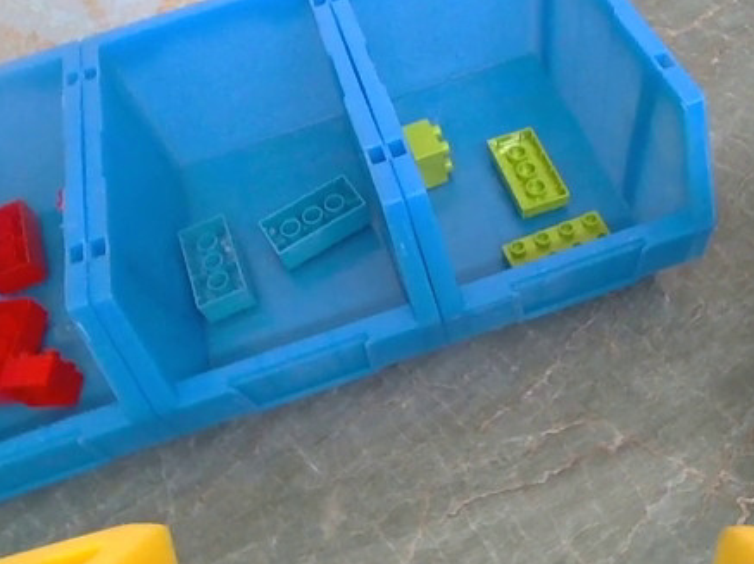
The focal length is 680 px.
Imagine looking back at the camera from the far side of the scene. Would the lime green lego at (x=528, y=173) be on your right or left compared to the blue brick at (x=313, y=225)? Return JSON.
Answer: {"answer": "left"}
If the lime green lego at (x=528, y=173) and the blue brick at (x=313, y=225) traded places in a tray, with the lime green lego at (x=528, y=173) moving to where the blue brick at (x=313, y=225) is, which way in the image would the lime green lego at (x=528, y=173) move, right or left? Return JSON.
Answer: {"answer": "left"}
